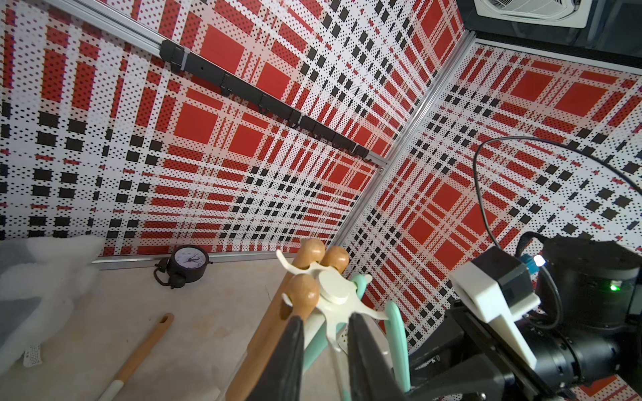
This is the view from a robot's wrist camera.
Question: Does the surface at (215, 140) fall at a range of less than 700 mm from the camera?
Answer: Yes

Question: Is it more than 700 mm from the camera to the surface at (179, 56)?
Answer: No

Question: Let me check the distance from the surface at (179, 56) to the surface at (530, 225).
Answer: Approx. 888 mm

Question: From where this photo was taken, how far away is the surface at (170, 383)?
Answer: Approx. 393 mm

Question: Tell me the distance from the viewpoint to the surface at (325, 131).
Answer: Approx. 626 mm

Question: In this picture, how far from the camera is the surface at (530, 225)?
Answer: Approx. 621 mm

